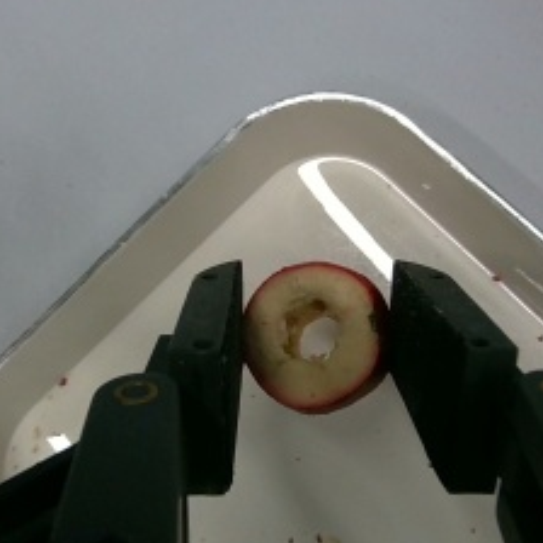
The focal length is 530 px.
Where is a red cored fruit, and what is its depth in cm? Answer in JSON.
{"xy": [318, 362], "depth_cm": 8.9}
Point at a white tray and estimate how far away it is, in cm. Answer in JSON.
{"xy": [326, 183], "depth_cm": 13.5}
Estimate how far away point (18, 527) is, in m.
0.06
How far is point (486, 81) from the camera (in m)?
0.13
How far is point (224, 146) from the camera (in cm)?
12.6
